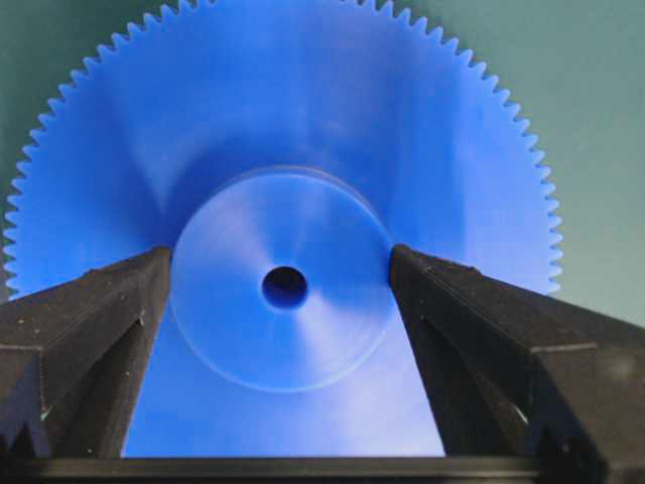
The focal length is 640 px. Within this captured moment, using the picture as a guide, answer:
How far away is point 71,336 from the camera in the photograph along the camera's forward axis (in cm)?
10.8

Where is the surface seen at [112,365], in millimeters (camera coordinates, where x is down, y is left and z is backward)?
(27, 42, -137)

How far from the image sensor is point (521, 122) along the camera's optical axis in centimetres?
18.0

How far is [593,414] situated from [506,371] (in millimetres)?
15

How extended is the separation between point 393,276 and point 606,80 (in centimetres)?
8.6

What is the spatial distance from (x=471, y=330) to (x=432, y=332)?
0.03 meters

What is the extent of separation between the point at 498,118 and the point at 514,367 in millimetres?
101

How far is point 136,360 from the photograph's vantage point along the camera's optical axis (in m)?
0.14

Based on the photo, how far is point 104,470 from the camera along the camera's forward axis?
0.08 m

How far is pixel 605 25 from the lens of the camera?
0.591 feet

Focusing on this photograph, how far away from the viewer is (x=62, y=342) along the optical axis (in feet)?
0.34

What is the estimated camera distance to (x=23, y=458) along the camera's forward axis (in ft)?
0.31

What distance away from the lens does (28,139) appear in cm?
18.7

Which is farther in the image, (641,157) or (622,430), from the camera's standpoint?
(641,157)

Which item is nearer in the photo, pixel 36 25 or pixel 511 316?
pixel 511 316

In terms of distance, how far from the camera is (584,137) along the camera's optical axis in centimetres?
19.1

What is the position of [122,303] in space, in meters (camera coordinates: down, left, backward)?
(0.013, 0.038, -0.130)

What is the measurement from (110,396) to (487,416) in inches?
3.00

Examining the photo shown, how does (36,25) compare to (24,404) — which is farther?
(36,25)

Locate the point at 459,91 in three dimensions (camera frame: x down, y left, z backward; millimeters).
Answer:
(-40, -41, -177)
